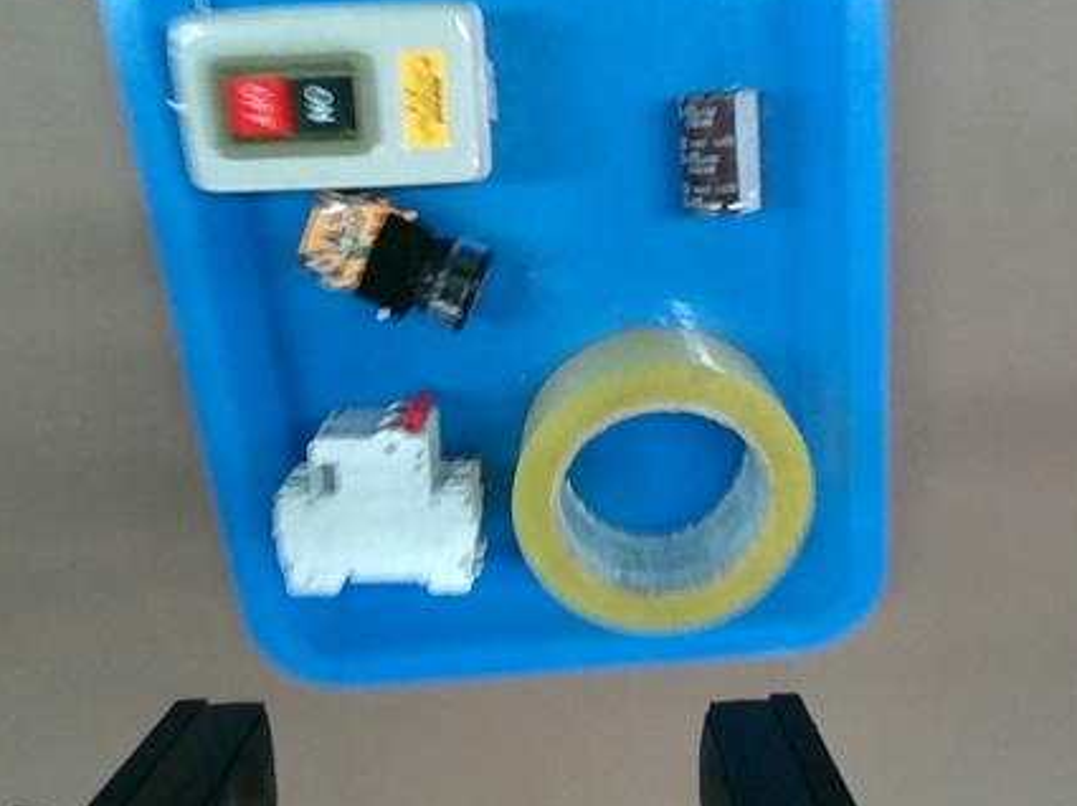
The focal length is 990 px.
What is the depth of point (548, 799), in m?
0.476
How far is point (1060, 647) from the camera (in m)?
0.444
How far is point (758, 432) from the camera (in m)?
0.359
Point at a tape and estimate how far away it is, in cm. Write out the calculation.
Position in the image: (685, 579)
Endpoints: (515, 481), (814, 481)
Apparent size = 814 - 515 = 299 px
Actual size ~ 11.1 cm
Depth = focal length * actual size / apparent size = 990 * 11.1 / 299 = 36.8 cm
